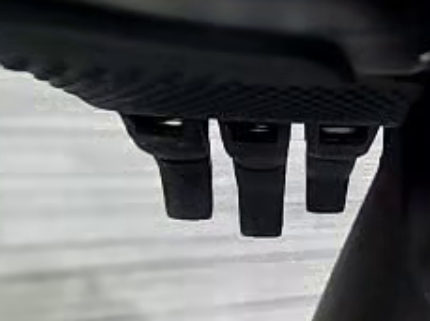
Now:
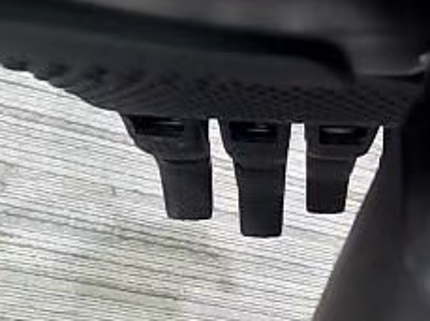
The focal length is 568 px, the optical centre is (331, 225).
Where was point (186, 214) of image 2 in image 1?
on the gripper
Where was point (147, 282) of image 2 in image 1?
out of view
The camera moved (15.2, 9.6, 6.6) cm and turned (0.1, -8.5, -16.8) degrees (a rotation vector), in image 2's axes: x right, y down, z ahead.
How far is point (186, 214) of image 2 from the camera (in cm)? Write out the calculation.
Match in image 1: it moves with the camera, so can't triangulate
Depth: about 19.2 cm
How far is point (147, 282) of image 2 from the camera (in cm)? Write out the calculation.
Match in image 1: out of view, so can't triangulate
Depth: about 57.0 cm
